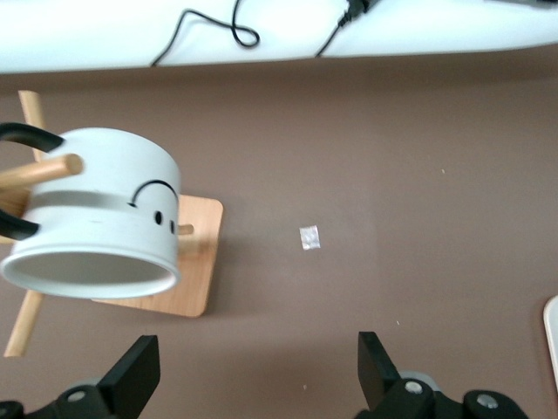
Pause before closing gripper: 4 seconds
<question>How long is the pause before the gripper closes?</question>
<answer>The pause is 4 seconds.</answer>
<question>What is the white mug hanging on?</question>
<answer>a wooden mug rack</answer>
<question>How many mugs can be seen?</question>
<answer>There is one mug.</answer>
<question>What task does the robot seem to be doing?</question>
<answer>handling a mug at a wooden rack</answer>
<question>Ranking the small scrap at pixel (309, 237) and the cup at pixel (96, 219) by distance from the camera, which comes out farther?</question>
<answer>The small scrap</answer>
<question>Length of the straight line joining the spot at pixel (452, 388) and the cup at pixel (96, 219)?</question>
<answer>Roughly 457 millimetres</answer>
